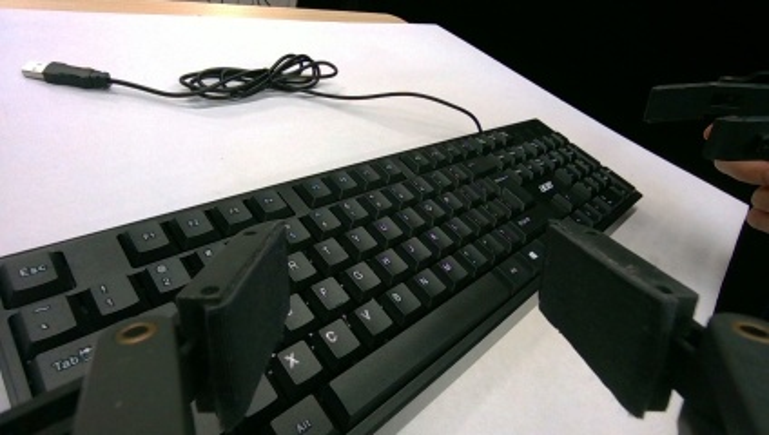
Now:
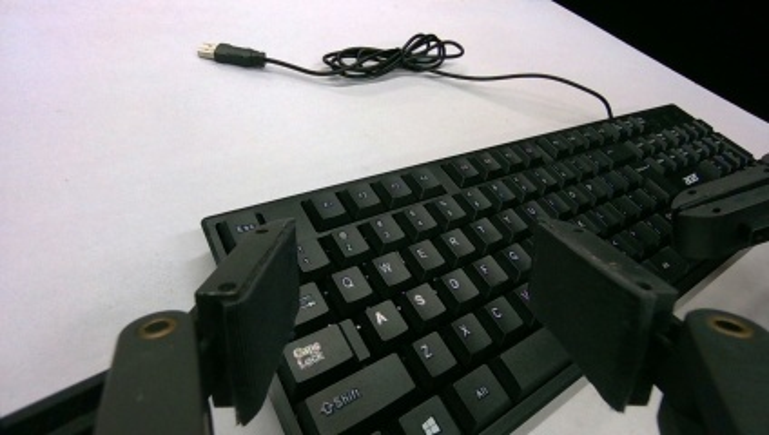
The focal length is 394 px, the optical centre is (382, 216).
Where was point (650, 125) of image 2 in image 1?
[512, 139]
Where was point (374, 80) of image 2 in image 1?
[239, 101]
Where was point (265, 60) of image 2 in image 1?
[110, 81]
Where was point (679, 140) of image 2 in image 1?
[537, 151]
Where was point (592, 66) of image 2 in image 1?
[470, 85]
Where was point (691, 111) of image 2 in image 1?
[551, 124]
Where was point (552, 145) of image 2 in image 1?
[414, 161]
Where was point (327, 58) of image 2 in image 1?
[185, 79]
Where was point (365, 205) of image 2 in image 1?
[194, 234]
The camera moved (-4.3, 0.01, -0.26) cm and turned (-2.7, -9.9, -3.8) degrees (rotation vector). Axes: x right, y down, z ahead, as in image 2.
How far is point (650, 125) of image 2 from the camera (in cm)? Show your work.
In image 1: (512, 139)
Lens distortion: small
Corrected for the turn = (512, 139) rotated by (2.7, 9.9, 3.8) degrees = (601, 125)
Shift in x = 601 - 650 = -49 px
Pixels from centre = 601 - 382 = 219 px
Depth = (focal length * move right - pixels from centre * move ahead) / shift = (394 * (-4.3) - 219 * (-0.26)) / (-49) = (-1694.2 - (-56.94)) / (-49) = -1637.26 / (-49) = 33.4 cm
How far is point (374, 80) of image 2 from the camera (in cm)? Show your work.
In image 1: (239, 101)
Lens distortion: small
Corrected for the turn = (239, 101) rotated by (2.7, 9.9, 3.8) degrees = (319, 79)
Shift in x = 319 - 374 = -55 px
Pixels from centre = 319 - 382 = -63 px
Depth = (focal length * move right - pixels from centre * move ahead) / shift = (394 * (-4.3) - (-63) * (-0.26)) / (-55) = (-1694.2 - 16.38) / (-55) = -1710.58 / (-55) = 31.1 cm
